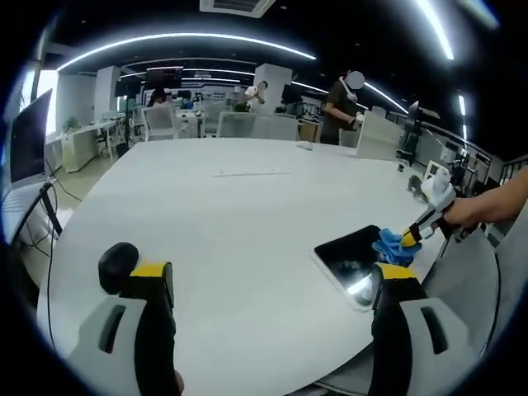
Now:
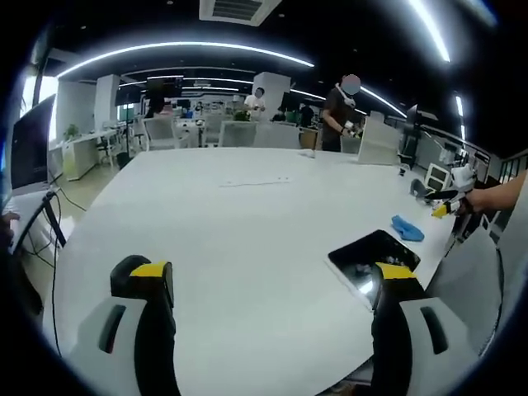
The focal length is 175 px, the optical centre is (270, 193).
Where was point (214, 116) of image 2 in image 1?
[215, 107]
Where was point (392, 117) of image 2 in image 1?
[393, 113]
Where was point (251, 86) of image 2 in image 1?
[252, 77]
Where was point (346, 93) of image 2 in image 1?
[350, 88]
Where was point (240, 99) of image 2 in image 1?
[241, 90]
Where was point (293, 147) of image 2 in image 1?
[291, 139]
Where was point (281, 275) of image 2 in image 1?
[267, 267]
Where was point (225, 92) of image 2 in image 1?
[226, 83]
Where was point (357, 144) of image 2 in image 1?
[356, 138]
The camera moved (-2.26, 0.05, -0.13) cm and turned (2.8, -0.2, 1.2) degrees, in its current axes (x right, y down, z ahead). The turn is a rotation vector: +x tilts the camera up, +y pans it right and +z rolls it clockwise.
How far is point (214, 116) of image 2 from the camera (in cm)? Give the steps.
In image 1: (215, 107)
Lens distortion: too large to triangulate
Depth ≈ 275.7 cm
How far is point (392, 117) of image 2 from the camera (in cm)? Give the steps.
In image 1: (393, 113)
Lens distortion: too large to triangulate
Depth ≈ 474.0 cm
